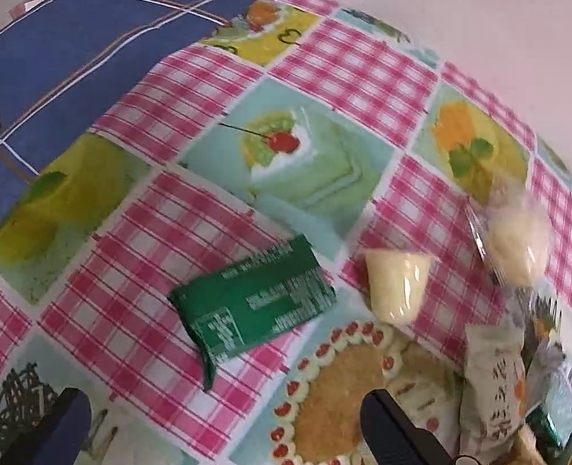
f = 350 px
[request] Say the depth of the spot at pixel (322,328). I need it in cm.
[reply] Approx. 18.6cm
[request] Out of the spot at pixel (458,451) and the spot at pixel (112,23), which is closer in?
[reply] The spot at pixel (458,451)
[request] What's the depth of the spot at pixel (177,162) in this frame in cm?
[reply] Approx. 21.2cm
[request] What's the z-distance of the spot at pixel (457,354) from the camera in cm?
[reply] Approx. 19.7cm
[request] Estimate, in the real 3D scene, the distance from the spot at pixel (322,328) to the spot at pixel (457,354). I need it in cm.
[reply] Approx. 9.5cm
[request] please estimate depth for the spot at pixel (452,135)
I need it in cm.
[reply] Approx. 27.7cm
[request] Determine whether the spot at pixel (503,148) is located at a distance greater than 50cm from the camera. True or false?
[reply] False
[request] How far is it from the spot at pixel (458,451) over to the spot at pixel (503,148) in cm?
[reply] Approx. 26.2cm
